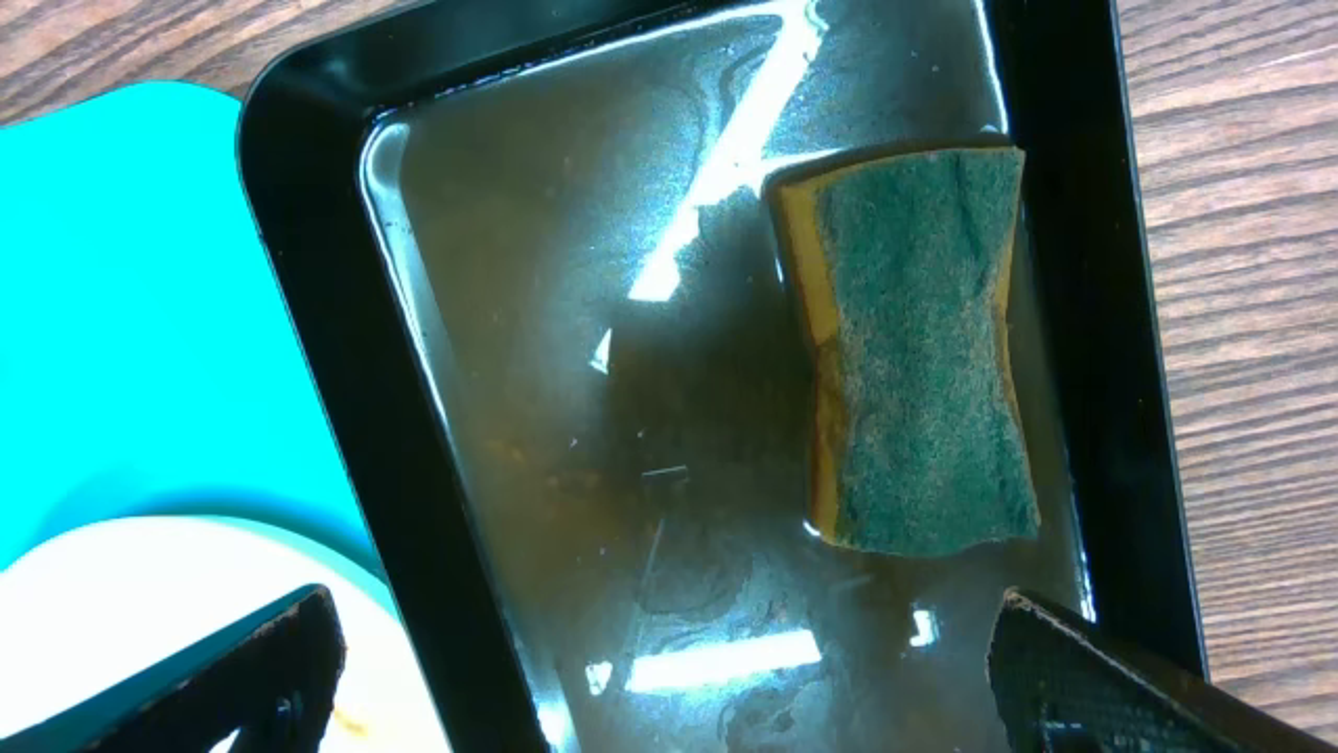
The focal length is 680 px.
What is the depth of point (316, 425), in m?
0.211
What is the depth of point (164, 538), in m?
0.214
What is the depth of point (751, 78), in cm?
17.5
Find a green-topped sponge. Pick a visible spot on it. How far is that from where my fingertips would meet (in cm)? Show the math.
Where the fingertips would meet: at (661, 623), depth ≈ 9.5 cm
Green-topped sponge: at (893, 222), depth ≈ 15.1 cm
Forward = object depth − fingertip depth = 15.1 − 9.5 = 5.6 cm
Right of the fingertips ≈ 5.2 cm
Down from the fingertips ≈ -6.8 cm
Straight-line distance = √(forward² + right² + down²) = √(5.6² + 5.2² + (-6.8)²) = 10.2 cm
